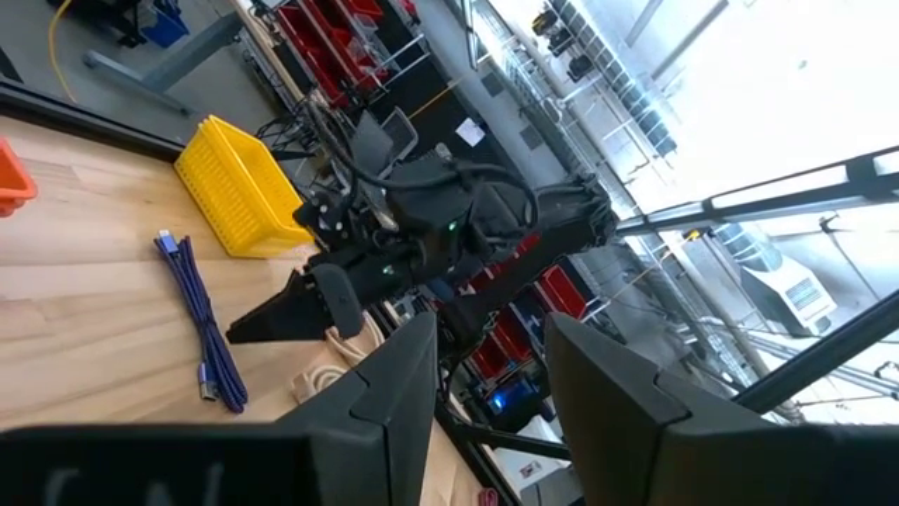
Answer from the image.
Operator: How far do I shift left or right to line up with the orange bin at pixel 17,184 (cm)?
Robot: 21.8 centimeters left.
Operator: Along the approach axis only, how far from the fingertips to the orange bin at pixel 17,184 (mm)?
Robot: ~116 millimeters.
